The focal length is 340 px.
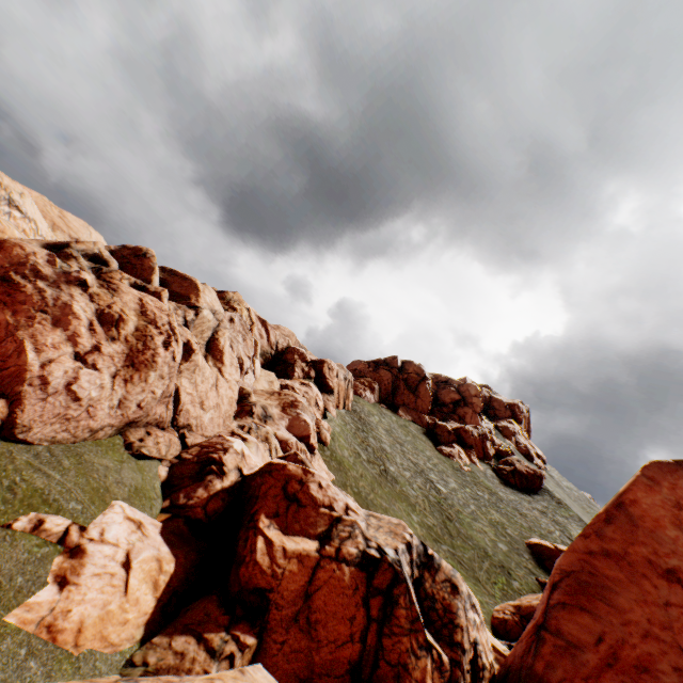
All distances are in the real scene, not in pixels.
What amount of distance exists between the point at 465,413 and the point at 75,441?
69.4 m

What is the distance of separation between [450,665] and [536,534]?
121ft

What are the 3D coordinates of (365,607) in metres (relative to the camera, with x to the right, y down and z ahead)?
(0.77, 8.53, 10.95)

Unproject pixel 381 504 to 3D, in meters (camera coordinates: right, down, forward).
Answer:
(3.57, 14.54, 30.50)

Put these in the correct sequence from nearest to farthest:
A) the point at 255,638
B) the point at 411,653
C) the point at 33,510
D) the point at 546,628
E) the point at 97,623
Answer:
1. the point at 97,623
2. the point at 33,510
3. the point at 255,638
4. the point at 411,653
5. the point at 546,628

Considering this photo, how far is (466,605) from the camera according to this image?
512 inches

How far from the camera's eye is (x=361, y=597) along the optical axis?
437 inches

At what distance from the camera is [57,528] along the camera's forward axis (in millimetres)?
8867

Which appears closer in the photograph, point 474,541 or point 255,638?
point 255,638

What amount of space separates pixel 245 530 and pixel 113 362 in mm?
7826

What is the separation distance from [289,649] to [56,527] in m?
7.22

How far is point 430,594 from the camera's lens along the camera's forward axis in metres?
12.6

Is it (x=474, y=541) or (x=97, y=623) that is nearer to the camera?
(x=97, y=623)

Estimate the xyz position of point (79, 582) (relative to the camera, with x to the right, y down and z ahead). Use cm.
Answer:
(-642, 590, 837)

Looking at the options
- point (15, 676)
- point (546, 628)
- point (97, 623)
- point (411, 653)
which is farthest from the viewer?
point (546, 628)

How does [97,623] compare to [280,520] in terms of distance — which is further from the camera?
[280,520]

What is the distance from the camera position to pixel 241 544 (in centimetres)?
1142

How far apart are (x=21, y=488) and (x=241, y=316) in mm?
20530

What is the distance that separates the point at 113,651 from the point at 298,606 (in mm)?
4743

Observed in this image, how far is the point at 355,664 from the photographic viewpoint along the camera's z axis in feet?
32.9

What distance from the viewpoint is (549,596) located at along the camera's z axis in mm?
13195

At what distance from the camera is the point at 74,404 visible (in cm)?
1129

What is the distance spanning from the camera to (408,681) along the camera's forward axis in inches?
399
